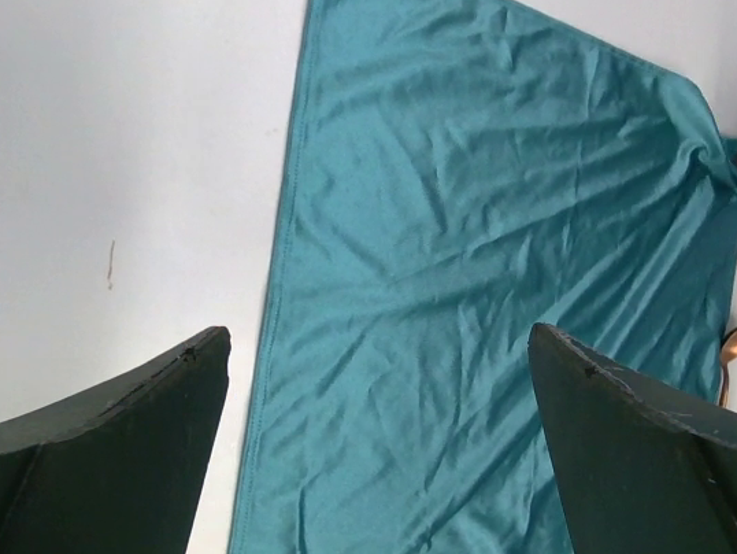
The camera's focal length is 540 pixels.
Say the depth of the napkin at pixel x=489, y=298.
375 millimeters
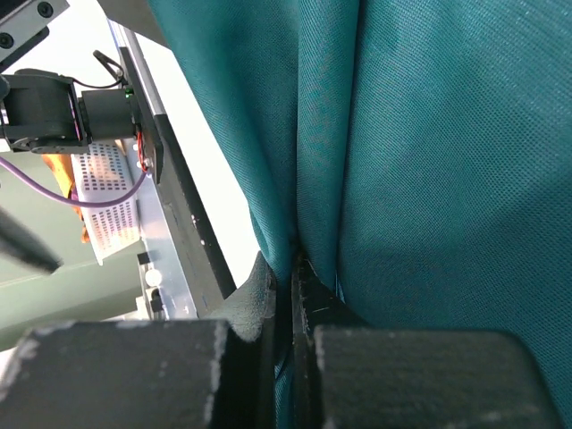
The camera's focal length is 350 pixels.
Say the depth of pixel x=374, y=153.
122 millimeters
